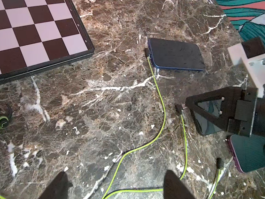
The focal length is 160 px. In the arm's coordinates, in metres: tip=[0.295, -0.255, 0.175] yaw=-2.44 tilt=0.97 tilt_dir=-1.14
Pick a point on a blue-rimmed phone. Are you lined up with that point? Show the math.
Blue-rimmed phone: at (176, 55)
Going straight down, the gripper lands at: (73, 173)
Gap right in the picture ≈ 0.208 m
Gap up in the picture ≈ 0.230 m
Picture right, in the arm's axes = (cos(yaw), sin(yaw)) = (cos(-2.44), sin(-2.44)) = (-0.764, -0.645)
Picture up, in the arm's axes = (-sin(yaw), cos(yaw)) = (0.645, -0.764)
Move = gap right × picture right + gap up × picture up = 0.208 × (-0.764, -0.645) + 0.230 × (0.645, -0.764) = (-0.011, -0.310) m
New position = tip + move = (0.295, -0.255) + (-0.011, -0.310) = (0.284, -0.565) m
Distance to move = √((-0.011)² + (-0.310)²) = 0.310 m
Lined up (within 0.02 m)? 0.310 ≥ 0.02, so no
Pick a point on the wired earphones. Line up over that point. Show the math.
Wired earphones: at (3, 122)
Going straight down, the gripper lands at: (73, 173)
Gap right in the picture ≈ -0.098 m
Gap up in the picture ≈ 0.056 m
Picture right, in the arm's axes = (cos(yaw), sin(yaw)) = (cos(-2.44), sin(-2.44)) = (-0.764, -0.645)
Picture up, in the arm's axes = (-sin(yaw), cos(yaw)) = (0.645, -0.764)
Move = gap right × picture right + gap up × picture up = -0.098 × (-0.764, -0.645) + 0.056 × (0.645, -0.764) = (0.111, 0.020) m
New position = tip + move = (0.295, -0.255) + (0.111, 0.020) = (0.406, -0.235) m
Distance to move = √(0.111² + 0.020²) = 0.113 m
Lined up before the move (within 0.02 m)? 0.113 ≥ 0.02, so no
